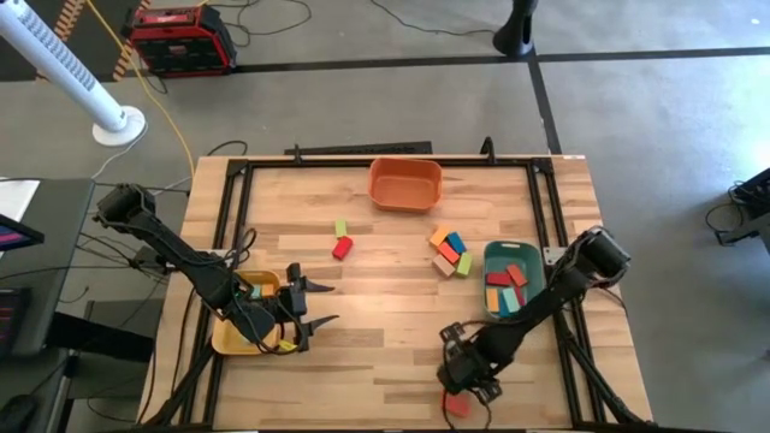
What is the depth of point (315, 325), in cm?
79.2
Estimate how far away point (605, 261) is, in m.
0.657
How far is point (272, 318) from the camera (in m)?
0.756
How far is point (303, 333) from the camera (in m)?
0.767
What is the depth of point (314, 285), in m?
0.822
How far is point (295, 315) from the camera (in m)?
0.724
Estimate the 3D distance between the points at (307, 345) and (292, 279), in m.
0.136
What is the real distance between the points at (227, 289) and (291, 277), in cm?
12.7
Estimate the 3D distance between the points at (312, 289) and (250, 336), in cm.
17.2
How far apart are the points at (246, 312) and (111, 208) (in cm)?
32.0
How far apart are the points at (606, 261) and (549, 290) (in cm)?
11.0
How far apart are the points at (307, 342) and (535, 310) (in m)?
0.438
